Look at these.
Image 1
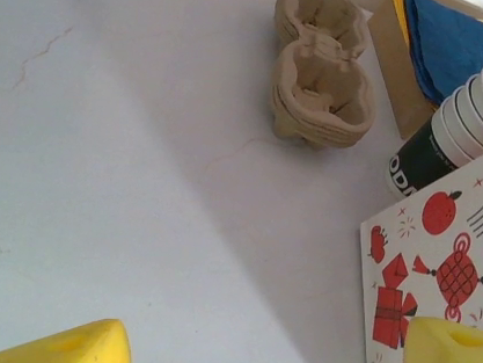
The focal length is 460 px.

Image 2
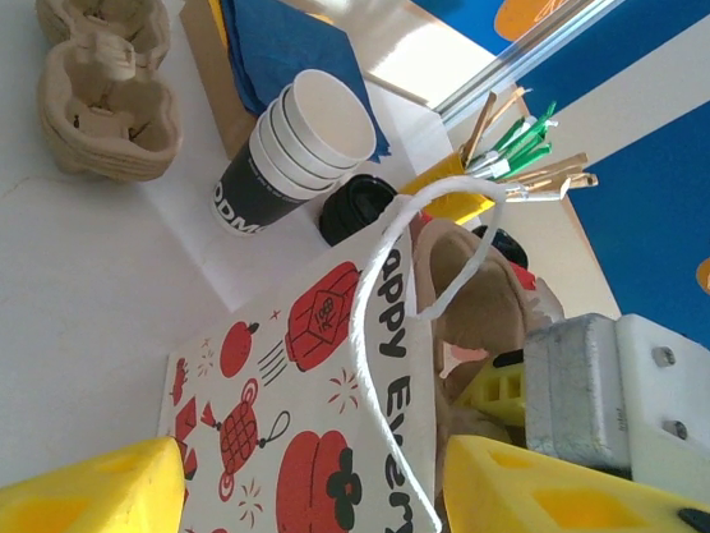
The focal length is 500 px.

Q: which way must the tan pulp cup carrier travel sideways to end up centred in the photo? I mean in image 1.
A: left
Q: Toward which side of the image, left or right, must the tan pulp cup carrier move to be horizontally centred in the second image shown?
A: right
